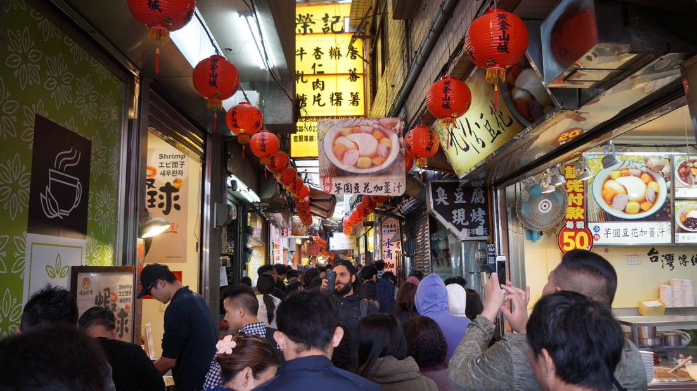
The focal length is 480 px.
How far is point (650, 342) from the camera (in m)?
5.957
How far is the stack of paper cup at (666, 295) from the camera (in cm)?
769.5
